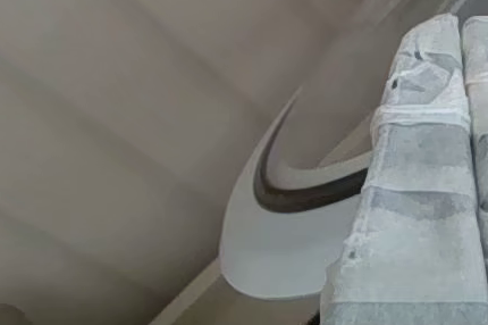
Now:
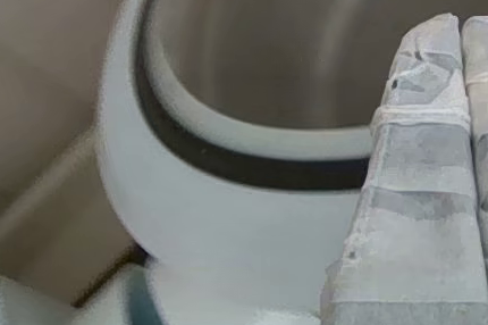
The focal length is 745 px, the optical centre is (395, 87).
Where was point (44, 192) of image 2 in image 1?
[194, 295]
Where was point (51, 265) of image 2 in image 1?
out of view
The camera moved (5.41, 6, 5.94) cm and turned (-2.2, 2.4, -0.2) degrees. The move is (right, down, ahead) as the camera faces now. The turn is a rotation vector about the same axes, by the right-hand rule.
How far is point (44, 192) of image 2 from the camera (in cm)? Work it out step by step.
Same point in image 1: (194, 295)
Lens distortion: small
With the camera's turn undone = (194, 295) rotated by (2.2, -2.4, 0.2) degrees = (162, 266)
Parallax in x = 162 - 44 = 118 px
Pixels from centre = 162 - 395 = -233 px
Depth = (focal length × move right - pixels from centre × move ahead) / parallax = (745 × 5.41 - (-233) × 5.94) / 118 = (4030.45 - (-1384.02)) / 118 = 5414.47 / 118 = 45.9 cm
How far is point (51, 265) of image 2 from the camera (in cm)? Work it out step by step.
Same point in image 1: out of view, so can't triangulate
Estimated depth ≈ 45.2 cm
